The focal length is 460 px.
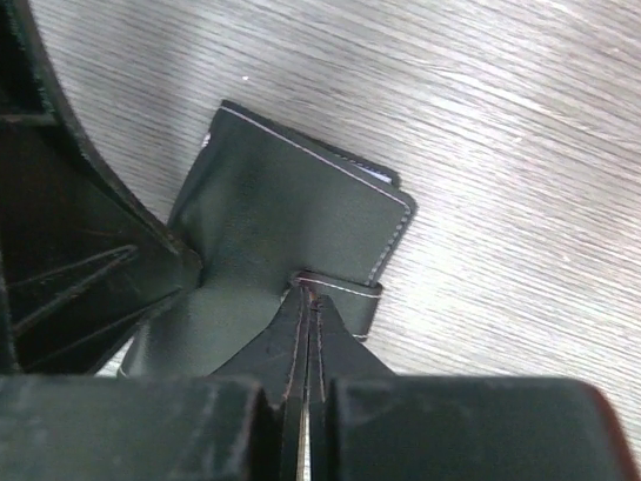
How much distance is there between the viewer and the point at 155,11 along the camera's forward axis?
0.16 metres

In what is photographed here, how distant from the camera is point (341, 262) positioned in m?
0.17

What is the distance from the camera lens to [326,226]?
0.17 metres

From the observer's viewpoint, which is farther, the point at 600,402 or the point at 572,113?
the point at 572,113

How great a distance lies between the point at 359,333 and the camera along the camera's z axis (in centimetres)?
17.3

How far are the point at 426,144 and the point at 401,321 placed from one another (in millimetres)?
71

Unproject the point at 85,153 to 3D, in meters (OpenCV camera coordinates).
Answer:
(-0.050, -0.019, 0.098)

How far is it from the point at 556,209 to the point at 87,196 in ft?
0.55

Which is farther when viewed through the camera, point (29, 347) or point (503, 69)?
point (503, 69)

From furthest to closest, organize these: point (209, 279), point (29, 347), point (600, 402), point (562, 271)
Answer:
point (562, 271), point (209, 279), point (29, 347), point (600, 402)

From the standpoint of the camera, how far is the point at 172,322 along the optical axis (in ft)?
0.55

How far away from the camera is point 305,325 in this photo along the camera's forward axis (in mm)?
112

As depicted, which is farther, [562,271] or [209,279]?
[562,271]

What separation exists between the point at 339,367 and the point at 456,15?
0.14 metres

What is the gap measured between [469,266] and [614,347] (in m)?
0.07

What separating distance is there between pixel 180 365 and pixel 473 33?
16.4cm

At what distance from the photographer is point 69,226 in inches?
4.21

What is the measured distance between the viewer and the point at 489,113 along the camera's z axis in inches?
6.95

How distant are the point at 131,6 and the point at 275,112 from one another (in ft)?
0.20

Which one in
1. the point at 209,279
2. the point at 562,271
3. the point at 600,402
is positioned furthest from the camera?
the point at 562,271

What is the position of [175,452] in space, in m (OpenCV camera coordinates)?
(-0.010, 0.014, 0.031)

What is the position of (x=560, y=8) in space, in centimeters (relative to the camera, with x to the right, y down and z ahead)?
(9.0, -8.6, 17.2)

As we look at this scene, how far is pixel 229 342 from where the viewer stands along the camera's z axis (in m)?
0.17
